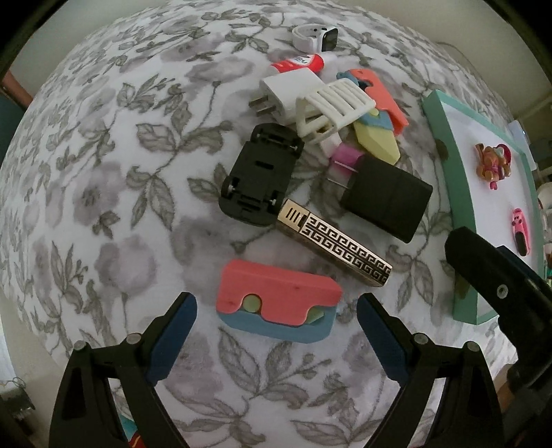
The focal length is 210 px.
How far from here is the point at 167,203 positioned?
0.454 feet

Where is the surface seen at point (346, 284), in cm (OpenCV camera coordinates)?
(4.9, 3.3, 13.7)

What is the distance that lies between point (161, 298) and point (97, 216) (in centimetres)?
9.4

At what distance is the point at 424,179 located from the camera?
14.9 centimetres

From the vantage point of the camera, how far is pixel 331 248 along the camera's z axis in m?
0.119

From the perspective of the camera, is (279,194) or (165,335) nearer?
(165,335)

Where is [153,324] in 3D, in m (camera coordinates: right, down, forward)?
(-0.053, 0.038, 0.076)

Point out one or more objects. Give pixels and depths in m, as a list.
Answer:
- lighter (338, 248): 0.120 m
- toy car (259, 172): 0.115 m
- cloth (104, 172): 0.139 m
- pink-and-blue block (279, 303): 0.114 m

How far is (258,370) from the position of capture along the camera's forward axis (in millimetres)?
126

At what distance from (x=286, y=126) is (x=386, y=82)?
0.470 feet

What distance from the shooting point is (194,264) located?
0.134 meters

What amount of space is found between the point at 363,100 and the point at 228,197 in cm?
10.7

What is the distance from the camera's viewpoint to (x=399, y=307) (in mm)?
135

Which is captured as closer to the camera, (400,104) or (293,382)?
(293,382)

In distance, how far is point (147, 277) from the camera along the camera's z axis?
13.1cm

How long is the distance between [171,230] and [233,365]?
0.104 meters

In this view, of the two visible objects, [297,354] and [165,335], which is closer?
[165,335]

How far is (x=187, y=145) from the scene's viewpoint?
0.144 meters
